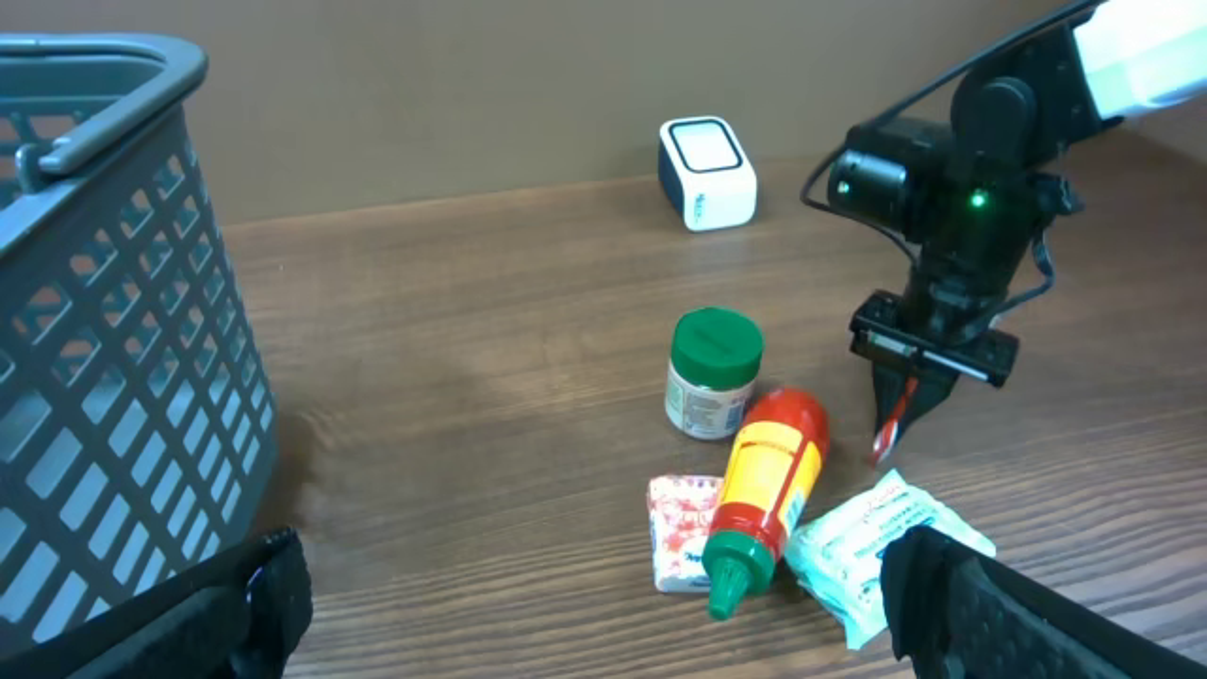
Along its longest axis, how long is the green-lidded jar at 719,338? (in cm) Reply in plain English.
Answer: From one end to the other, the green-lidded jar at 719,338 is roughly 10.0 cm.
How far does the camera sit from the green-lidded jar at 719,338? (in cm) Reply in plain English.
Answer: The image puts the green-lidded jar at 719,338 at a depth of 44.6 cm.
how wide would u say the green-lidded jar at 719,338 is
(in cm) Reply in plain English.
Answer: The true width of the green-lidded jar at 719,338 is 6.1 cm.
